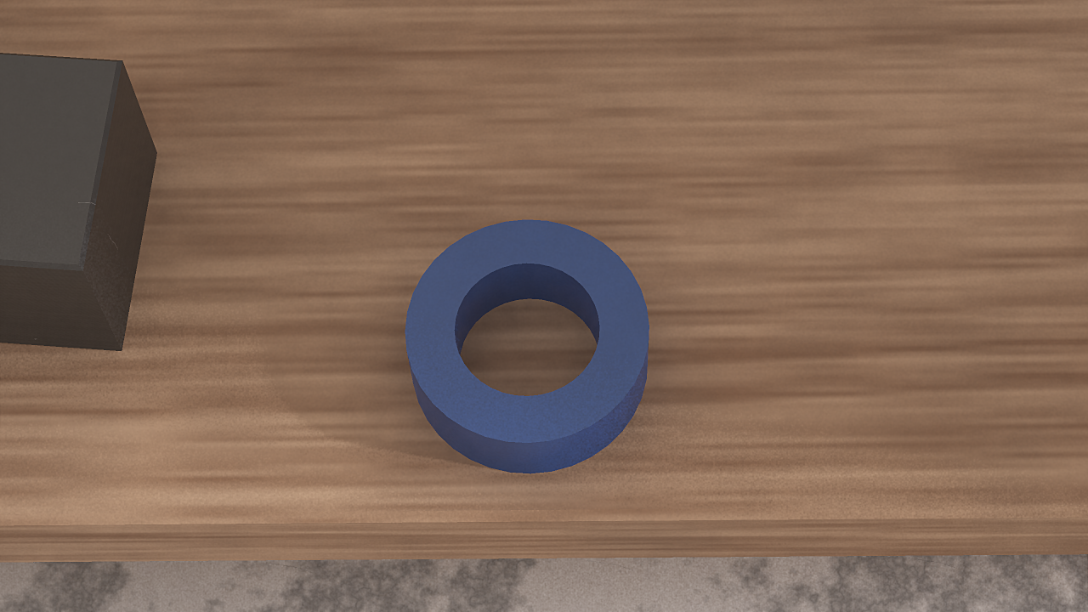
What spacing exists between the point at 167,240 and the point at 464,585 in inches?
26.37

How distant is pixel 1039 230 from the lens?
53.0 centimetres

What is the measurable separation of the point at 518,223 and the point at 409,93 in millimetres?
56

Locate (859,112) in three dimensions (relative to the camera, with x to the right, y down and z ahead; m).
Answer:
(0.075, -0.046, 0.544)

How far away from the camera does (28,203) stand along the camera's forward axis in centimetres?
48.9

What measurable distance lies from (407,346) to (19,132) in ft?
0.316

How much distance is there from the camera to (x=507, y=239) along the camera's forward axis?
20.14 inches

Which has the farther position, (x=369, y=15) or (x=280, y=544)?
(x=369, y=15)

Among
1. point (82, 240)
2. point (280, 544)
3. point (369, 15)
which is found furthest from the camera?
point (369, 15)

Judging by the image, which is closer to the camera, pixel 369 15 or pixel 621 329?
pixel 621 329

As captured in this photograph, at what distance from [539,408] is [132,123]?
114mm

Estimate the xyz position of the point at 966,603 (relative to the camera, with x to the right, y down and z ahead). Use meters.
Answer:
(0.217, 0.153, 1.173)

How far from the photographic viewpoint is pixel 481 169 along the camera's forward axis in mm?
541

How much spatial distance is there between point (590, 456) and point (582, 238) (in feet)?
0.160

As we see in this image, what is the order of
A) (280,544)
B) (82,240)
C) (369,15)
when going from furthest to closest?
(369,15) > (280,544) > (82,240)

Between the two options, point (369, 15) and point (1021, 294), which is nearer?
point (1021, 294)

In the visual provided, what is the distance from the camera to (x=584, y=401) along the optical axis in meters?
0.495

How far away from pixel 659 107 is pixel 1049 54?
0.312 ft

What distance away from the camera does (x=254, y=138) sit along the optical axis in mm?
545

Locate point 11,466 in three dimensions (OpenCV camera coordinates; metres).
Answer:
(-0.120, 0.036, 0.512)

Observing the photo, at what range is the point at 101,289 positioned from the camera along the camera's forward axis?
500 mm

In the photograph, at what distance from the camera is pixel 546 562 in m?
1.187

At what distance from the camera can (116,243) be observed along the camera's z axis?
510mm
